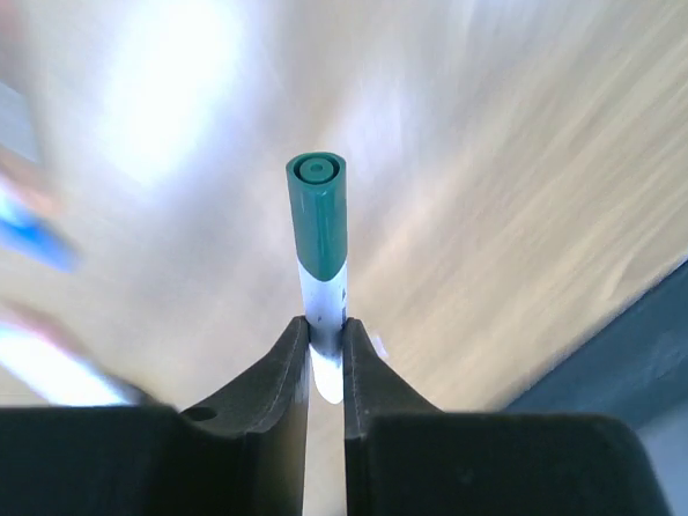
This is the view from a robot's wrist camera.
Prompt: From the camera, how far is the spot at <154, 205>?
Response: Close to 21.4 centimetres.

Prompt: What distance is the spot at <653, 315> from the camera at?
Response: I'd say 28.0 centimetres.

Prompt: what depth is the spot at <193, 145> at
Response: About 19.9 centimetres.

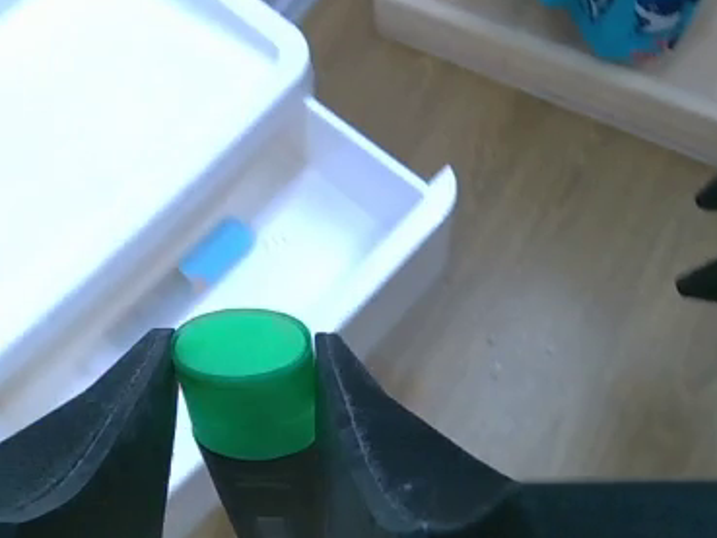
Prompt: From the camera, how far is the spot at <708, 474>?
Response: Close to 53.3 centimetres.

Prompt: What distance is the spot at <381, 45> from the camera at?
Response: I'd say 70.9 centimetres.

Prompt: what depth is the spot at <309, 146> at
Response: About 43.9 centimetres.

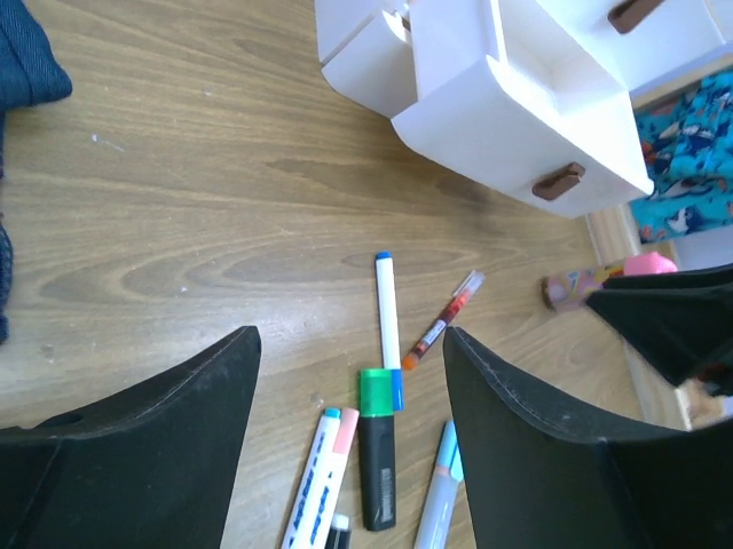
Prompt: From the camera, how far is the spot at <341, 365>?
Response: Close to 31.6 centimetres.

Prompt: What distance is the spot at <254, 501> from the camera at?
Response: I'd say 25.3 centimetres.

Prompt: what depth is the spot at <551, 510> at
Response: About 6.5 centimetres.

